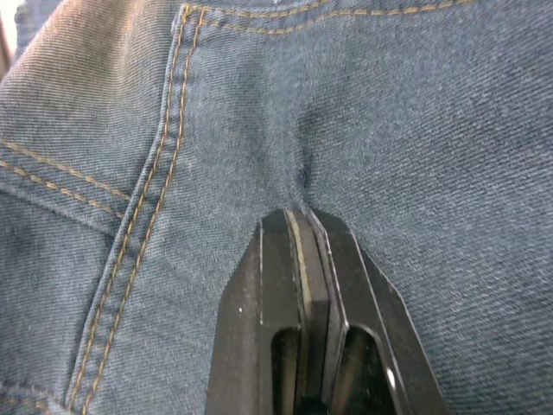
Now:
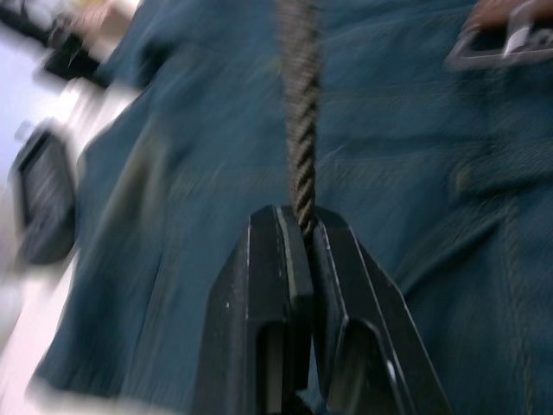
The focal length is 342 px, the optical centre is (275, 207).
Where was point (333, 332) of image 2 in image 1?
on the gripper
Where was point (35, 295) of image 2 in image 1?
out of view
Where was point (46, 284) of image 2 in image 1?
out of view
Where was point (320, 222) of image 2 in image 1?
on the gripper
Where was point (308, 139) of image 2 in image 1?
moved
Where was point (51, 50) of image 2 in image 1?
out of view
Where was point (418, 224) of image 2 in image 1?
out of view
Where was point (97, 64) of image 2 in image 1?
out of view
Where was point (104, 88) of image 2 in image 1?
out of view
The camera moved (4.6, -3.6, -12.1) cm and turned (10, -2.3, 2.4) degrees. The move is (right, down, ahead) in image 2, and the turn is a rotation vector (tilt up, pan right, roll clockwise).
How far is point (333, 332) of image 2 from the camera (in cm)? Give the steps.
In image 1: it moves with the camera, so can't triangulate
Depth ≈ 6.1 cm
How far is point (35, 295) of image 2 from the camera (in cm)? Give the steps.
In image 1: out of view, so can't triangulate
Depth ≈ 42.8 cm
